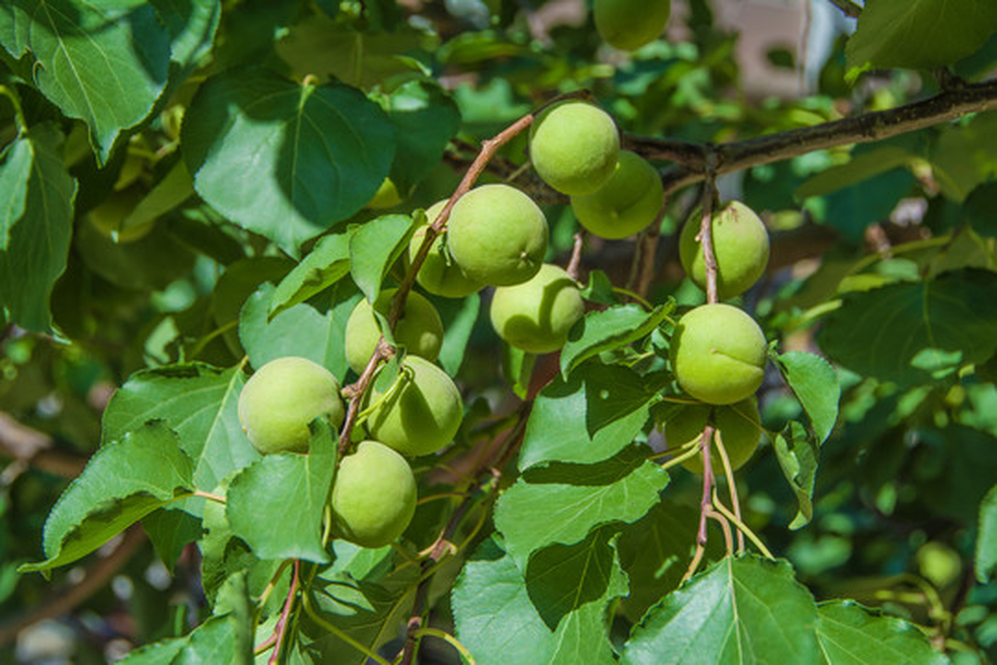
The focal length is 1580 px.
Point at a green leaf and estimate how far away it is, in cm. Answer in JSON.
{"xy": [285, 152], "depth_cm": 62.9}
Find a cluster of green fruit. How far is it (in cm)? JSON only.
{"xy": [720, 340], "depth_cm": 52.4}
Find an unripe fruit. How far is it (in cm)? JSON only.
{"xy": [288, 403], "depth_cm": 50.7}
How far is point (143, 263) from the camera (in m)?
0.815
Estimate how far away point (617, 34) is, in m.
0.706
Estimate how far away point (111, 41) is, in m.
0.581
